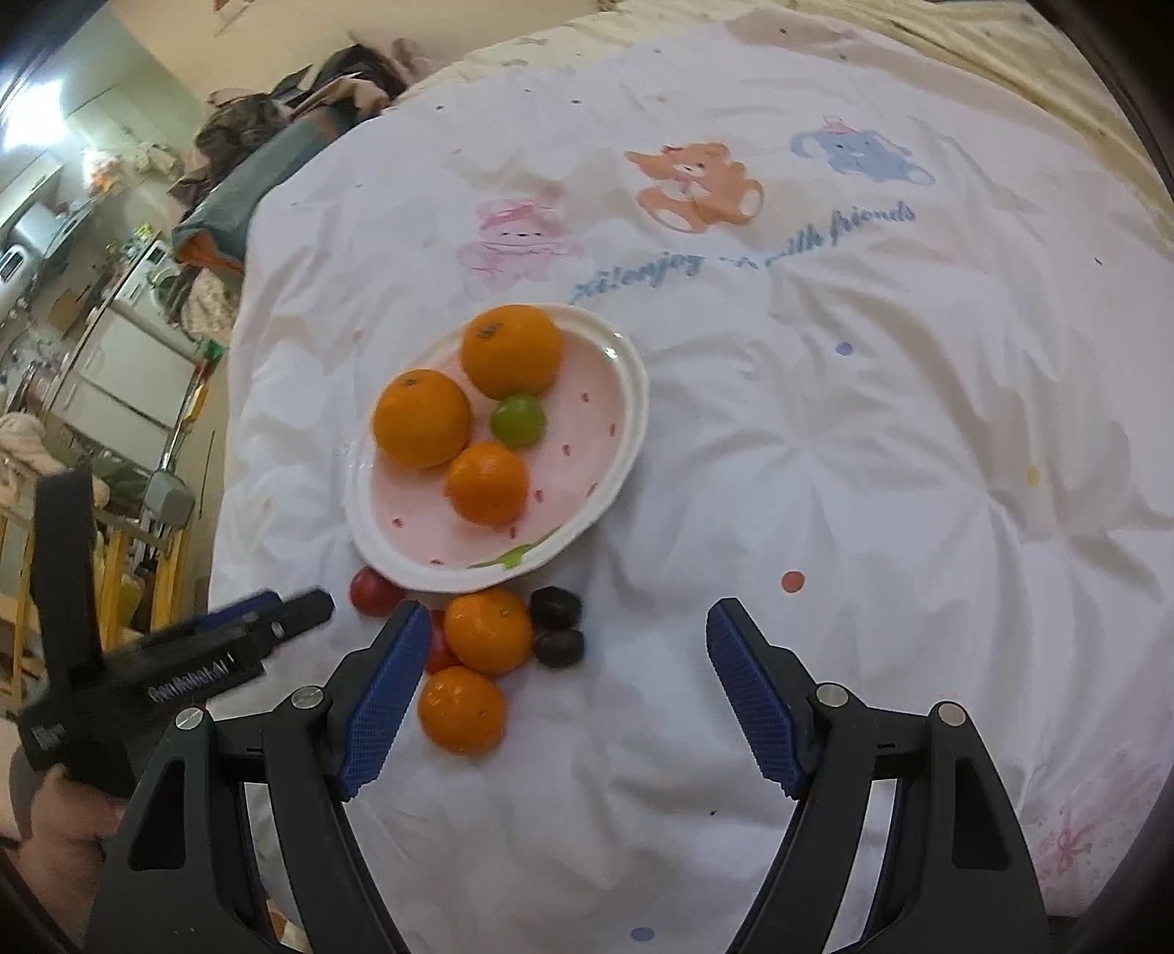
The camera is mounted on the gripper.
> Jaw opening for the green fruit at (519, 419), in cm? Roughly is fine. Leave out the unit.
3
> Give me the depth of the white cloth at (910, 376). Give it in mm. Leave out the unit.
184
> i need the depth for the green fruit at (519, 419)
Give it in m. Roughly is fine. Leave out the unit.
0.25
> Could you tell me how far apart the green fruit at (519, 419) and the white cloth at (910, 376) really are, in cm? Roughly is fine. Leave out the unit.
22
